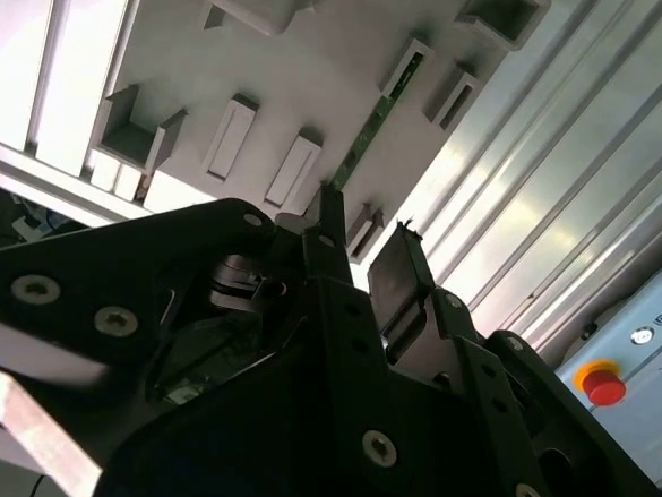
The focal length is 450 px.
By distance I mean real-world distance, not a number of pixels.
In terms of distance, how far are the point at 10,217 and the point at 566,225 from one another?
1420mm

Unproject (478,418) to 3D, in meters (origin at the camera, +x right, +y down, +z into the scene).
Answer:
(0.026, 0.030, 0.078)

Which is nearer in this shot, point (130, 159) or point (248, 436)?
point (248, 436)

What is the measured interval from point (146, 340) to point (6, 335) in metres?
0.018

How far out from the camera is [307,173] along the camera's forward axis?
0.314m

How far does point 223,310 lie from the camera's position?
0.104 m

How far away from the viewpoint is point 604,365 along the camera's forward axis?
1.170 ft

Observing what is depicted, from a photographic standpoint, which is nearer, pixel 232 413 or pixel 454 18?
pixel 232 413

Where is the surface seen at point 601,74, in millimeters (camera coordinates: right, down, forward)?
(175, -113, 287)

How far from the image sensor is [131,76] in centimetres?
28.6

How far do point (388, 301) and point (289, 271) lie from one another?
0.133ft

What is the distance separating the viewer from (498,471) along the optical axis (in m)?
0.068

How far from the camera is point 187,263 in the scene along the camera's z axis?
0.294ft

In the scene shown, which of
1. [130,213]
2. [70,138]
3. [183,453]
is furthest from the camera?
[130,213]

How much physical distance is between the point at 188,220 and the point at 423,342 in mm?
64

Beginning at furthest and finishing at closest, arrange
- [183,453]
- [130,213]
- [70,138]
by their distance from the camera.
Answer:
[130,213], [70,138], [183,453]

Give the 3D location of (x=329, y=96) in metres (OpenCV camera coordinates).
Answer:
(-0.001, -0.097, 0.288)

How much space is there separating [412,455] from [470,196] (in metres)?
0.290

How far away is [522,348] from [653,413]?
386 mm

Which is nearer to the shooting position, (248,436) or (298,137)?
(248,436)

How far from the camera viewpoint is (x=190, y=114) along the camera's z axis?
0.296m

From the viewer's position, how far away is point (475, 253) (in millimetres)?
356

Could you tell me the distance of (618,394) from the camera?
34.7 cm
